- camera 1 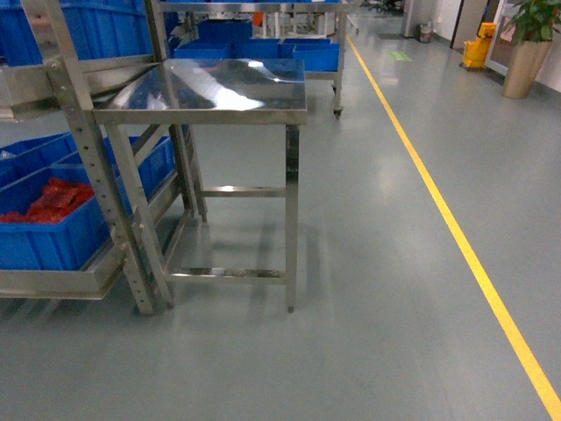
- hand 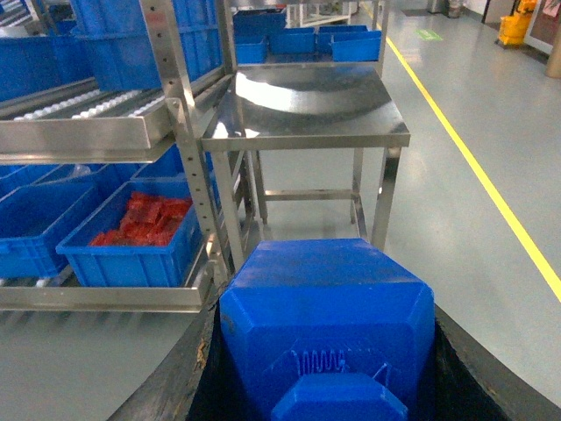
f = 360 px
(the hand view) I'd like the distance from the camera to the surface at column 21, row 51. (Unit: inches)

41 in

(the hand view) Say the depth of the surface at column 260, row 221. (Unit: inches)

78 in

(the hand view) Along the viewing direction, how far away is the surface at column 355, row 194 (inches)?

70 in

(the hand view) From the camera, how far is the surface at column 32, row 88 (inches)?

43 in

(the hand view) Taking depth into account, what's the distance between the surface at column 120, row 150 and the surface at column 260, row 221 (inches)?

48 in

